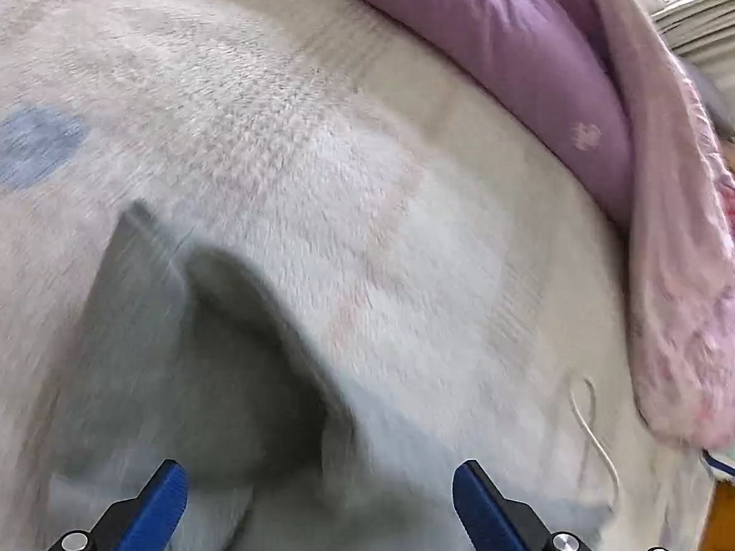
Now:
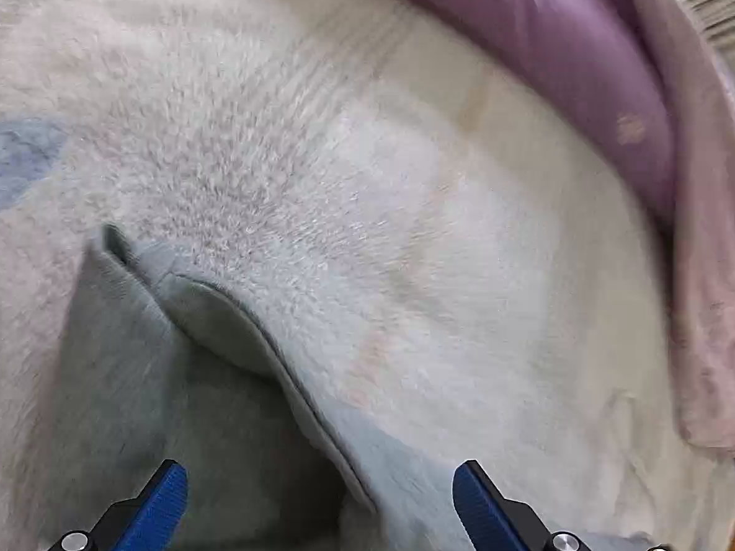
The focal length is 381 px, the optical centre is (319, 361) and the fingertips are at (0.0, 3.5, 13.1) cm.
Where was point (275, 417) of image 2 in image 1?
[269, 366]
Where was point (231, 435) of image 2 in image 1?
[227, 381]
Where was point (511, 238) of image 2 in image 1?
[469, 230]
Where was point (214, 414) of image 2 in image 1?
[213, 363]
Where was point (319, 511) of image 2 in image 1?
[305, 444]
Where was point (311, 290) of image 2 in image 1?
[294, 266]
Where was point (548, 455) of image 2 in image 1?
[507, 424]
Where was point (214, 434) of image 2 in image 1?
[212, 380]
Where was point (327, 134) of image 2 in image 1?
[312, 138]
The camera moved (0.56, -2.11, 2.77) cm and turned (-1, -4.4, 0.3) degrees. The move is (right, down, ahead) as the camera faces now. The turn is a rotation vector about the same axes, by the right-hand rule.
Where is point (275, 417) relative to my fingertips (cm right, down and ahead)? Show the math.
Same point in image 1: (269, 366)
Lens distortion: small
Corrected for the turn = (269, 366) rotated by (1, 4.4, -0.3) degrees = (299, 360)
Disparity in y = 360 - 417 = -57 px
Pixels from centre = 360 - 361 = -1 px
Depth = (focal length · move down - pixels from centre · move ahead) / disparity = (381 · (-2.11) - (-1) · 2.77) / (-57) = (-803.91 - (-2.77)) / (-57) = -801.14 / (-57) = 14.1 cm
Right of the camera = (x - centre x) · depth / focal length = (275 - 319) · 14.1 / 381 = -1.6 cm
Down from the camera = (y - centre y) · depth / focal length = (417 - 361) · 14.1 / 381 = 2.1 cm
Offset = (right, down, depth) - fingertips = (-1.6, 2.1, 14.1) - (0.0, 3.5, 13.1) = (-1.6, -1.4, 1.0) cm
If I closed now, would that point be between the fingertips? maybe
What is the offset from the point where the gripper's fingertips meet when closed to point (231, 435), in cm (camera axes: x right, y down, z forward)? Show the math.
Same point in image 1: (227, 381)
Lens distortion: small
Corrected for the turn = (227, 381) rotated by (1, 4.4, -0.3) degrees = (258, 374)
Disparity in y = 374 - 435 = -61 px
Pixels from centre = 374 - 361 = 13 px
Depth = (focal length · move down - pixels from centre · move ahead) / disparity = (381 · (-2.11) - 13 · 2.77) / (-61) = (-803.91 - 36.01) / (-61) = -839.92 / (-61) = 13.8 cm
Right of the camera ≈ -3.3 cm
Down from the camera ≈ 2.8 cm
Offset = (right, down, depth) - fingertips = (-3.3, 2.8, 13.8) - (0.0, 3.5, 13.1) = (-3.3, -0.7, 0.7) cm
If I closed now, would that point be between the fingertips? maybe
